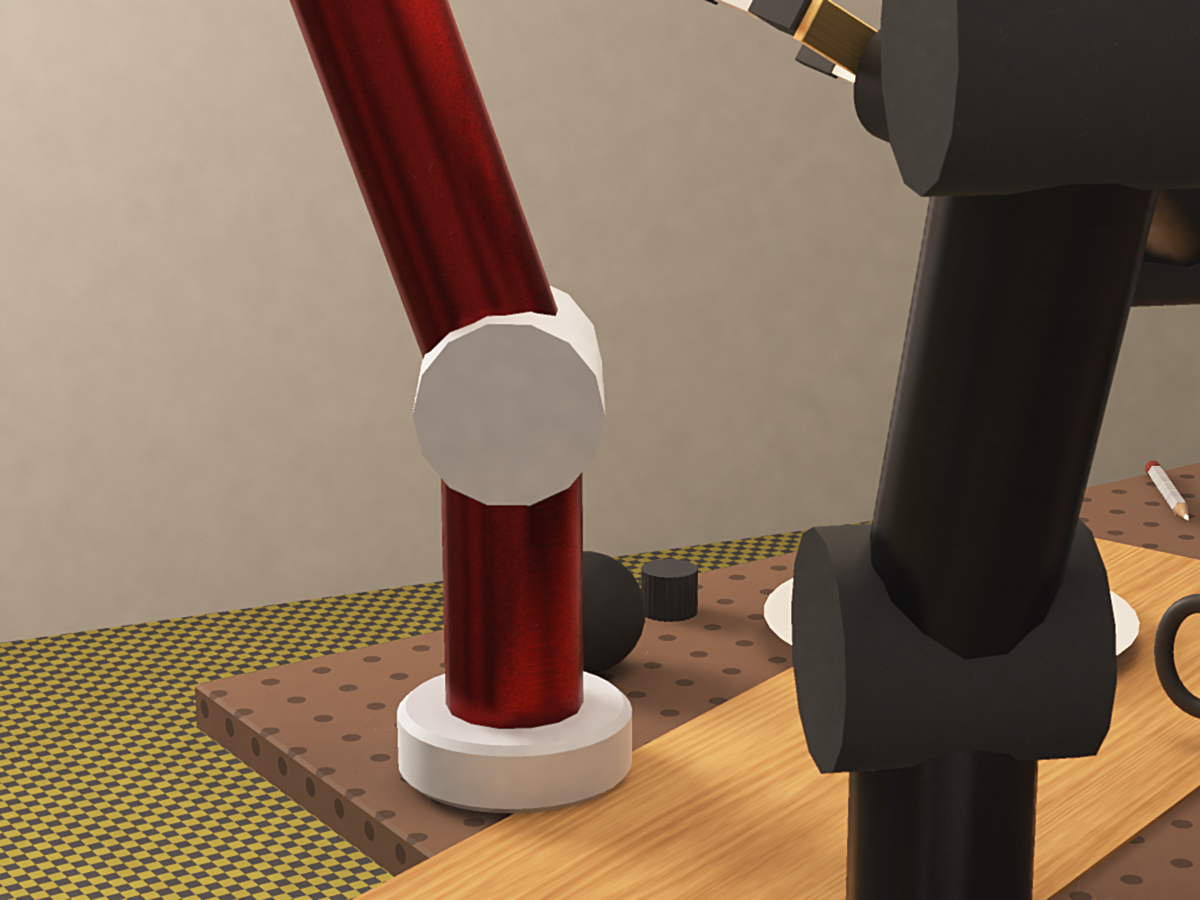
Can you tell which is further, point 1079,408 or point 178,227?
point 178,227

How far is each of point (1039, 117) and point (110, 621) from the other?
10.959 ft

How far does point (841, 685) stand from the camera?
955 millimetres

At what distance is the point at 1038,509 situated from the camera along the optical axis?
90.8 centimetres

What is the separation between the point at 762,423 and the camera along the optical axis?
434.2cm

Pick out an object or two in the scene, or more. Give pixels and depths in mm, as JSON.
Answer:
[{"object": "cap", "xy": [670, 590], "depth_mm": 1544}]

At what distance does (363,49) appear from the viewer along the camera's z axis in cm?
120.5

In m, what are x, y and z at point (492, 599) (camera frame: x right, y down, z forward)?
(-0.051, 0.071, 1.281)

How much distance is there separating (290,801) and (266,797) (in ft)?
0.112

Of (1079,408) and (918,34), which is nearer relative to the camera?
(918,34)

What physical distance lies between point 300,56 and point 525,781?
8.947ft

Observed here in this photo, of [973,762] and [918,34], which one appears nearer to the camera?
[918,34]

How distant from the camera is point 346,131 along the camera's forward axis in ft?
4.036

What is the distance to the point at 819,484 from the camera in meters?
4.414

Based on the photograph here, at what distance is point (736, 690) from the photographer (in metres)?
1.447

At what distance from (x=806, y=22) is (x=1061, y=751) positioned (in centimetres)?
37.2

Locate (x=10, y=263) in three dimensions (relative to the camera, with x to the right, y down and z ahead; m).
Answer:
(-0.830, -0.263, 3.794)

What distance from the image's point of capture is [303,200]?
3939 millimetres
